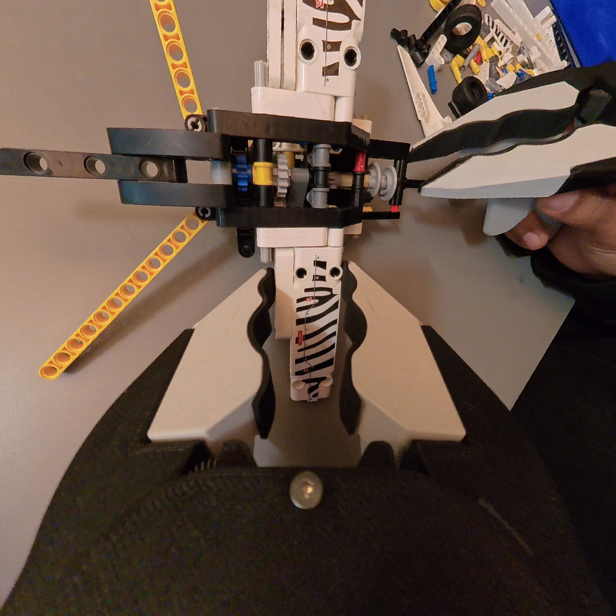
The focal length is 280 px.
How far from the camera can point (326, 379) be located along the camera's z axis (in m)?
0.16

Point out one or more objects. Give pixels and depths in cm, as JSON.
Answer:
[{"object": "blue bin", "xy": [598, 9], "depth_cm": 30.2}, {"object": "black beam", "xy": [68, 164], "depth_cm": 9.5}]

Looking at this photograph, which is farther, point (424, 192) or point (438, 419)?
point (424, 192)

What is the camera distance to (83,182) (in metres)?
0.14

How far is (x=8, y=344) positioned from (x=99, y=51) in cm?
16.0

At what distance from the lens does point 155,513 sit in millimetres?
49

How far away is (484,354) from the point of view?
0.23 metres

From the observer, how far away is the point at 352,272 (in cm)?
12.2

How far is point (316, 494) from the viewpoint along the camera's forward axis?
0.174ft

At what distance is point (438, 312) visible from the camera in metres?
0.21

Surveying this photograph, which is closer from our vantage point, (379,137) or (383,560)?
(383,560)

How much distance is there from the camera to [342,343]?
0.596ft

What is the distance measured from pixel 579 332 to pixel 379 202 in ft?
0.80

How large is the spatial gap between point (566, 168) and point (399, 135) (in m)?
0.13

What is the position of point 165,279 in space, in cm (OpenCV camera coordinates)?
(-7.6, -1.6, 15.0)

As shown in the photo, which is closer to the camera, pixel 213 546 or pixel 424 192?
pixel 213 546

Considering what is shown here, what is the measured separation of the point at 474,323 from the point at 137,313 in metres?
0.24

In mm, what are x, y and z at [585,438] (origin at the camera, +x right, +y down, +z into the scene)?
(194, 91, 196)
